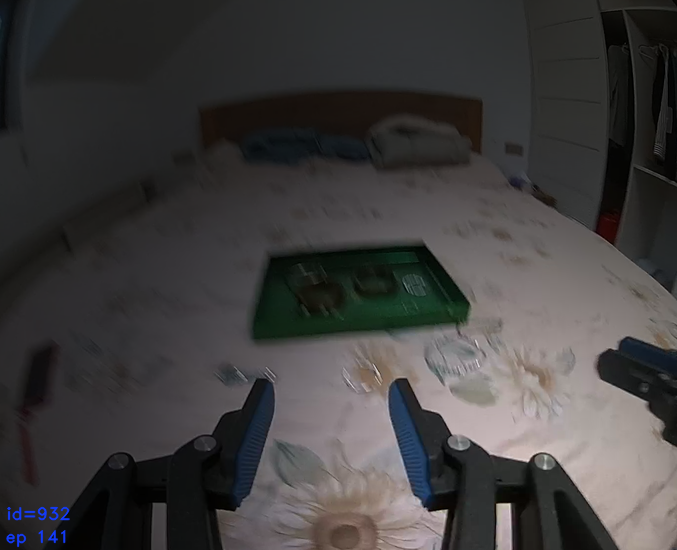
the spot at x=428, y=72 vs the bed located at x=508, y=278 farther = The spot at x=428, y=72
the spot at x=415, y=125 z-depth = 146.0 centimeters
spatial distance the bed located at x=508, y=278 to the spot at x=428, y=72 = 175.5 centimeters
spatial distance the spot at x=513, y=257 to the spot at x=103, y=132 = 203.6 centimeters
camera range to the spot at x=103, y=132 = 124.1 centimeters
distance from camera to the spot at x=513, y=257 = 58.8 centimeters
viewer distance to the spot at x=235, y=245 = 69.1 centimeters
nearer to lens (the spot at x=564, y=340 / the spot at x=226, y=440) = The spot at x=226, y=440
